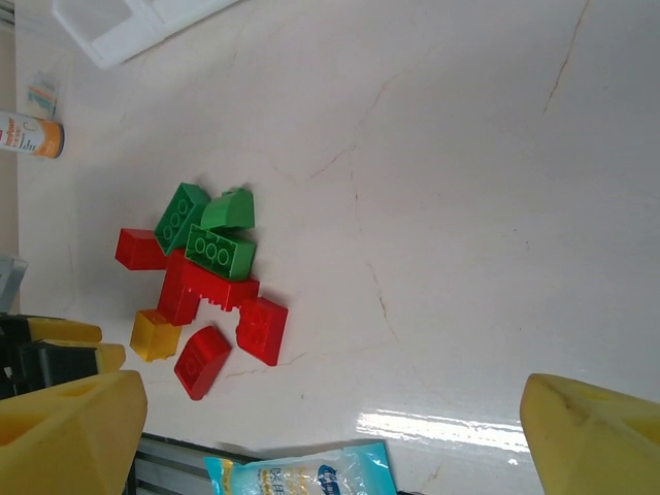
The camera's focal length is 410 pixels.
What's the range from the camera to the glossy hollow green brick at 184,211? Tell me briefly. It's about 36.0 cm away.
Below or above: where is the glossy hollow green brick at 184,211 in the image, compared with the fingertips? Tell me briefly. In the image, the glossy hollow green brick at 184,211 is above the fingertips.
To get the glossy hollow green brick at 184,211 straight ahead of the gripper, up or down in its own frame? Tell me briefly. You'd move down.
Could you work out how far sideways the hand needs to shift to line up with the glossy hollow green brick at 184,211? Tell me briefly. My estimate is 13.2 cm to the left.
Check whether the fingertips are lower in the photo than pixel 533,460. No.
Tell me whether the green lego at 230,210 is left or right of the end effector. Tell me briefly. left
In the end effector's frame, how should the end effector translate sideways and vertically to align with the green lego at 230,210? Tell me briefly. Go 8.1 cm to the left and 4.5 cm down.
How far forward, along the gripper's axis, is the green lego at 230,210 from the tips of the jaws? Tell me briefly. It's 22.9 cm.
